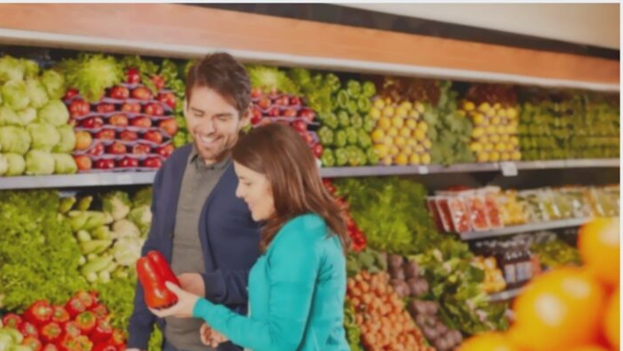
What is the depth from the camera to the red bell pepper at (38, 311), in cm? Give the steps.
Edge pixels: (49, 302), (31, 323)
Real size parallel to the image plane: about 10.5 cm
Size in pixels = sqrt((49 - 31)^2 + (323 - 302)^2) = 28 px
Focal length: about 840 px
Distance from the camera = focal length * real size / size in pixels = 840 * 10.5 / 28 = 315.0 cm
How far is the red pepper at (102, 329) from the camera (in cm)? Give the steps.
Edge pixels: (102, 317), (102, 341)
Real size parallel to the image plane: about 9.5 cm
Size in pixels = 341 - 317 = 24 px
Distance from the camera = focal length * real size / size in pixels = 840 * 9.5 / 24 = 332.5 cm
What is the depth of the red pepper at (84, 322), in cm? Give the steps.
Edge pixels: (78, 327), (95, 315)
Real size parallel to the image plane: about 8.3 cm
Size in pixels = sqrt((95 - 78)^2 + (327 - 315)^2) = 21 px
Distance from the camera = focal length * real size / size in pixels = 840 * 8.3 / 21 = 332.0 cm
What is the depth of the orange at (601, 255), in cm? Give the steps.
Edge pixels: (606, 217), (607, 284)
Real size parallel to the image plane: about 6.7 cm
Size in pixels = sqrt((607 - 606)^2 + (284 - 217)^2) = 67 px
Distance from the camera = focal length * real size / size in pixels = 840 * 6.7 / 67 = 84.0 cm
